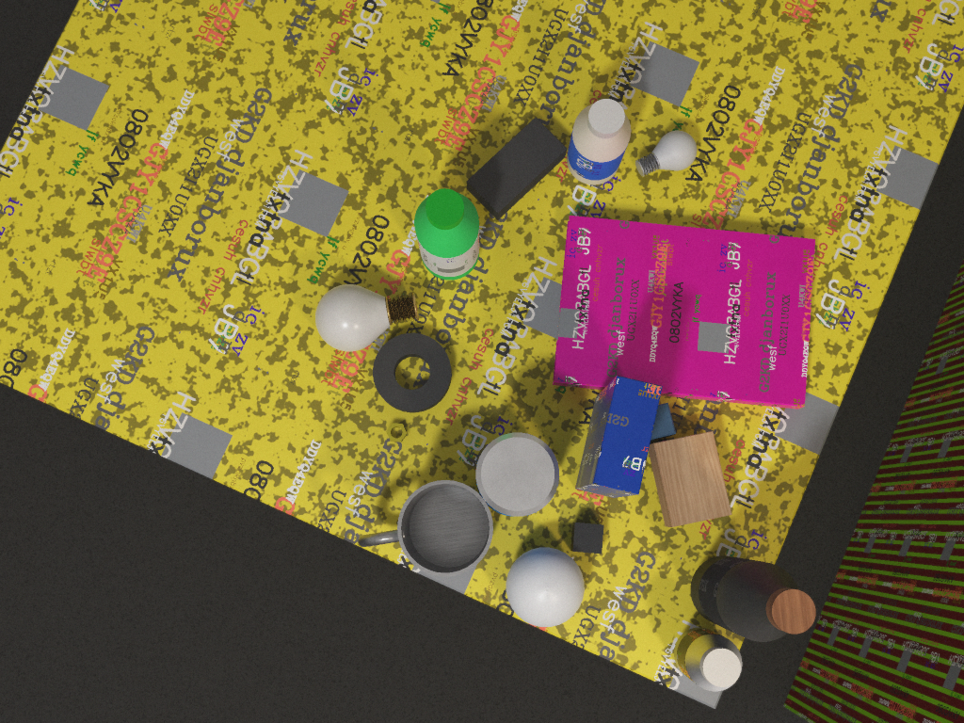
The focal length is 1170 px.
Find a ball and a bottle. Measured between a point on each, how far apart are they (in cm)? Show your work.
Ball: pixel (545, 586), depth ≈ 96.5 cm
Bottle: pixel (447, 233), depth ≈ 93.7 cm
Difference in the image plane ≈ 29.8 cm
Depth difference = 96.5 − 93.7 = 2.8 cm
Total distance = √(difference in the image plane² + depth difference²) = √(29.8² + 2.8²) = 29.9 cm
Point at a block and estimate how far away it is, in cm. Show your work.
Location: (689, 479)
Opposite edges: (680, 438), (698, 520)
Size in pixels = √((698 − 680)² + (520 − 438)²) = 84 px
Real size ≈ 7.2 cm
Depth = focal length × real size ÷ size in pixels = 1170 × 7.2 ÷ 84 = 100.3 cm
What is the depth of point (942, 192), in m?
2.006
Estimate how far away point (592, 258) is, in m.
1.046
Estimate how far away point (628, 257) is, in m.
1.046
